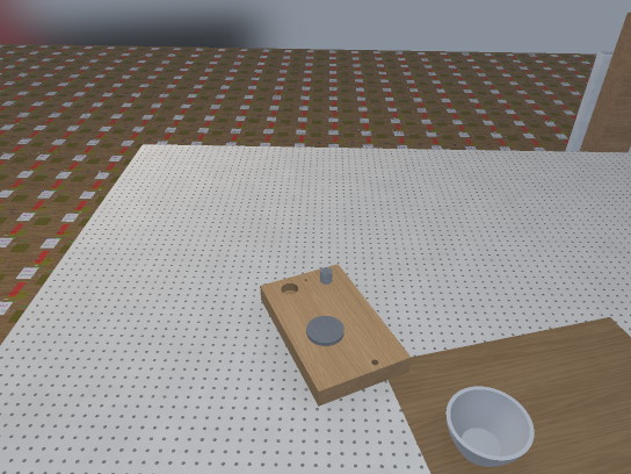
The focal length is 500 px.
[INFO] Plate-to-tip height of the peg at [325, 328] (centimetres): 0.6
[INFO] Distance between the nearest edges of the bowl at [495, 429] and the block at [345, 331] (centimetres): 8.2
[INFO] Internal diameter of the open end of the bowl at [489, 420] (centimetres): 8.3
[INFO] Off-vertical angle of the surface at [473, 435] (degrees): 89
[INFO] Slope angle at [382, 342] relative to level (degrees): 0
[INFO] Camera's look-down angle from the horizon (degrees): 35
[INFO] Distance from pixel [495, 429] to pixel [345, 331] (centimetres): 21.7
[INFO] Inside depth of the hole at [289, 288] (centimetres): 1.3
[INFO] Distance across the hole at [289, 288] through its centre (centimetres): 2.6
